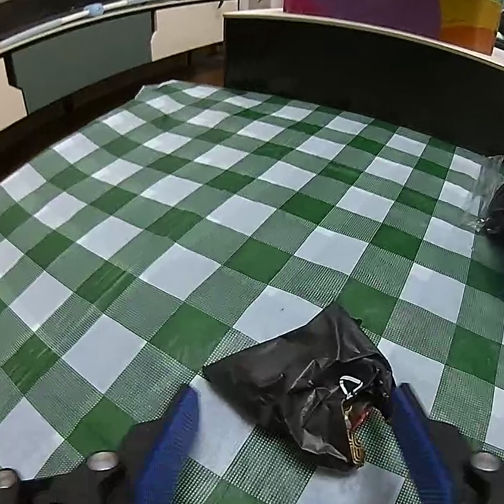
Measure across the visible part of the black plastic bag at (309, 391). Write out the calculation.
True size ≈ 4.9 cm
Opposite edges: (266, 429), (370, 341)
Size in pixels = sqrt((370 - 266)^2 + (429 - 341)^2) = 136 px
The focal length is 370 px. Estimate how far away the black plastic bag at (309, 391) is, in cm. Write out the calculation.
Depth = focal length * true size / size in pixels = 370 * 4.9 / 136 = 13.3 cm
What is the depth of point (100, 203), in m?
0.219
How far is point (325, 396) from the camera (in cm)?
12.1
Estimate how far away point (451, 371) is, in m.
0.153
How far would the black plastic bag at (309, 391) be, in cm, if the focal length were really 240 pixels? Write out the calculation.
Depth = focal length * true size / size in pixels = 240 * 4.9 / 136 = 8.6 cm
